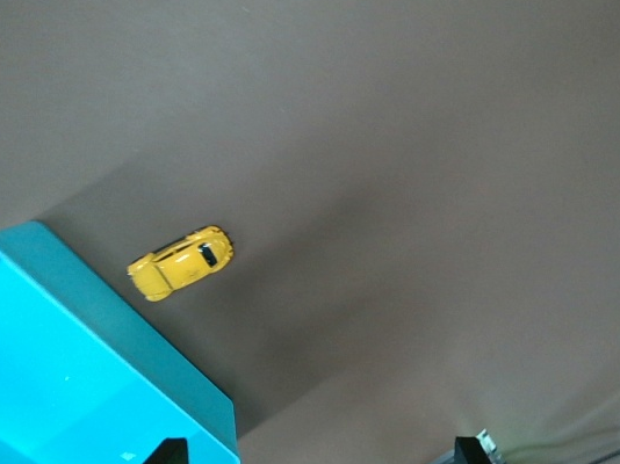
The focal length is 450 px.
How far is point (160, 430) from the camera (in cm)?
54.6
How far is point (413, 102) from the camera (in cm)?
46.6
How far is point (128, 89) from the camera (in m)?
0.411
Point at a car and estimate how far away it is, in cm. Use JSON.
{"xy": [196, 255], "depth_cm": 45.3}
